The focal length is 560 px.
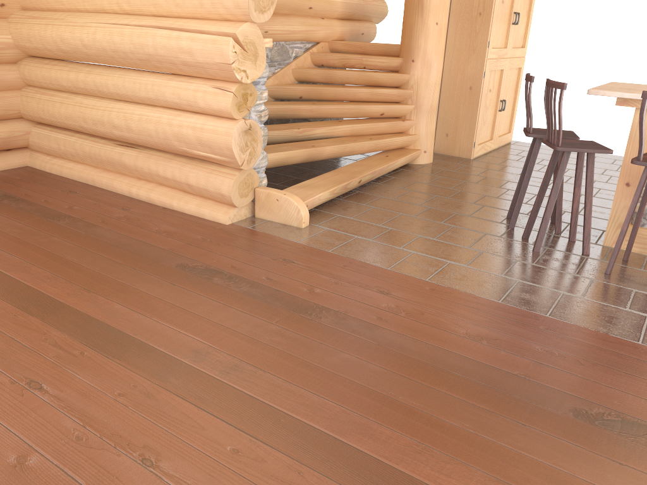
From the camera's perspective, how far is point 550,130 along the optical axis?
4351 mm

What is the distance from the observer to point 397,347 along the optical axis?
10.1 ft

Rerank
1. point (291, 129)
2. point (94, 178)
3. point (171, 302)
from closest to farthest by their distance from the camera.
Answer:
point (171, 302) → point (94, 178) → point (291, 129)

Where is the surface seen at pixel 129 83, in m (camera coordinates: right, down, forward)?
(-1.76, -1.44, 5.07)

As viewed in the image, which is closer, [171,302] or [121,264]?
[171,302]

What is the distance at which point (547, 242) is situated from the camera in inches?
187

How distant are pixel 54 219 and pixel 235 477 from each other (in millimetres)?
3410

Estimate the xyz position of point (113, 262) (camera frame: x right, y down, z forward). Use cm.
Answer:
(-148, 14, 396)

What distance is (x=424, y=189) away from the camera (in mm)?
6170

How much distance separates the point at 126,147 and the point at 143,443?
3841 millimetres

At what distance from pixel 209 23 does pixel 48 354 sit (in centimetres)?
286

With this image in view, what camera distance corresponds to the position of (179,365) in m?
2.81

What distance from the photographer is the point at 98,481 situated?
209 cm

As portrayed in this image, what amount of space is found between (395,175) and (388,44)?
70.9 inches

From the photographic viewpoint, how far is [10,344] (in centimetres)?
292

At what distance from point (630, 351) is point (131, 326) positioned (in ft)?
9.20

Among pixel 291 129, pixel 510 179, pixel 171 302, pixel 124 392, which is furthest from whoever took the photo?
pixel 510 179

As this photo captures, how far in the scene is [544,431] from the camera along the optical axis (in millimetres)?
2470

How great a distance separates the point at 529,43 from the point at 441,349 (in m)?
9.44

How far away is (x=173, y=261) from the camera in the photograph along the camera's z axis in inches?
158

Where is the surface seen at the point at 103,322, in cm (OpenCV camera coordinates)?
(-125, 45, 317)

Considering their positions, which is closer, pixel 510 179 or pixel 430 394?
pixel 430 394

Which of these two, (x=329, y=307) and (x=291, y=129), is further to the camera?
(x=291, y=129)
